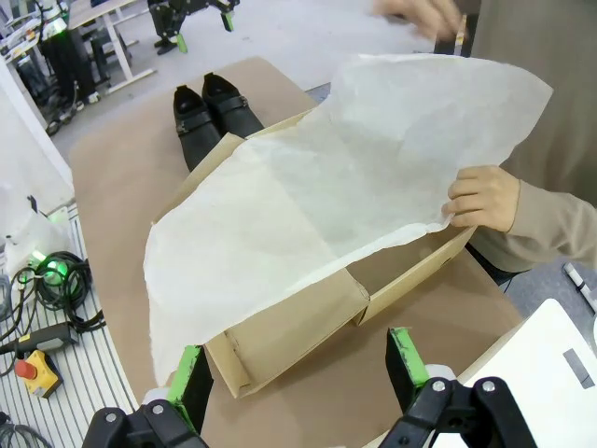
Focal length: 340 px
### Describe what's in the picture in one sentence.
A person holds a large sheet of white paper over an open cardboard box on a brown table, with a pair of black shoes behind it and robot grippers with green tips in view.

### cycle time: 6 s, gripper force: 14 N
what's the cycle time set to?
The cycle time is 6 s.

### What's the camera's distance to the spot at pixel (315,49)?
approx. 2.14 metres

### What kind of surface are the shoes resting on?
A brown tabletop

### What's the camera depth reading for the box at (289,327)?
approx. 0.49 metres

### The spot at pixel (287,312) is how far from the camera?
approx. 0.50 metres

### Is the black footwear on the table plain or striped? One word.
Plain

